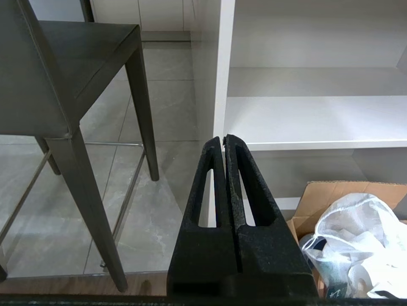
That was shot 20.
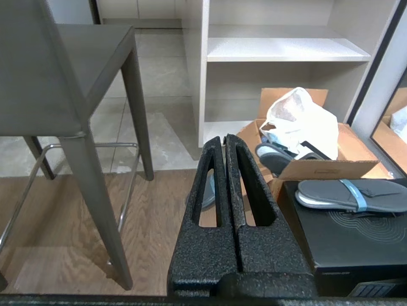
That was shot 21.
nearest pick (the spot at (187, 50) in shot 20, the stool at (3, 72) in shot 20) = The stool at (3, 72) in shot 20.
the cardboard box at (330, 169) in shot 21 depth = 69.6 centimeters.
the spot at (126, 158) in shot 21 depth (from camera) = 116.0 centimeters.
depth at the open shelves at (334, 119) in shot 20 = 56.8 centimeters.
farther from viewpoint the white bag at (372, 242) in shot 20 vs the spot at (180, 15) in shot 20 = The spot at (180, 15) in shot 20.
